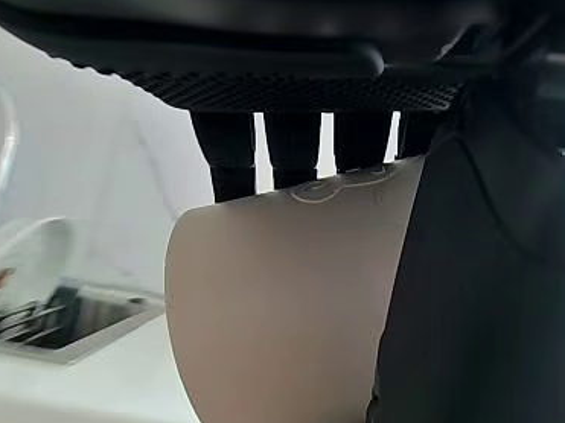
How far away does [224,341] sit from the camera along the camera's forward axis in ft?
0.375

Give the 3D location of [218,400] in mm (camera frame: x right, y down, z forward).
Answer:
(-16, 47, 118)

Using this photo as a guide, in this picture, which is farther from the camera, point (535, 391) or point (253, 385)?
point (253, 385)

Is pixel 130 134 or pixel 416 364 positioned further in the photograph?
pixel 130 134

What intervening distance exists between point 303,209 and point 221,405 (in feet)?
0.176

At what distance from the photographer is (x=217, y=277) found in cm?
11.6

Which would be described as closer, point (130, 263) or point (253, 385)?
point (253, 385)

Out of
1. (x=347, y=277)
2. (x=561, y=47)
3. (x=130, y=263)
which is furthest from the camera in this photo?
(x=130, y=263)

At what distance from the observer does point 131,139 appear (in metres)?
0.870

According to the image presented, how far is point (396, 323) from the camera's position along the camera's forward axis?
0.269 feet

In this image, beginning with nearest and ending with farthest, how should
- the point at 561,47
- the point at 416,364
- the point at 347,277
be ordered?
the point at 561,47
the point at 416,364
the point at 347,277

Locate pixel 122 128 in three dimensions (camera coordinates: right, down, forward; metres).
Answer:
(-0.286, -0.152, 0.870)

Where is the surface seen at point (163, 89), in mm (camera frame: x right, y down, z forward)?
(-20, -21, 81)

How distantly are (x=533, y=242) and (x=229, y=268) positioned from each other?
0.075 meters

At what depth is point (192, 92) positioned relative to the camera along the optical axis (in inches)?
3.22

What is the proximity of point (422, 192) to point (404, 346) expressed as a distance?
2.7 cm

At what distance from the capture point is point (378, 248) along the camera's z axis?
0.105 meters

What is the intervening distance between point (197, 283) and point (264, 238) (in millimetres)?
20

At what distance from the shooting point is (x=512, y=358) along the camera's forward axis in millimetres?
62

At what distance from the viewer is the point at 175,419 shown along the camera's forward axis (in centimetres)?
33.1

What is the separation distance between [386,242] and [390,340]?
27mm

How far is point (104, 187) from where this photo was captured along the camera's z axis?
862 millimetres
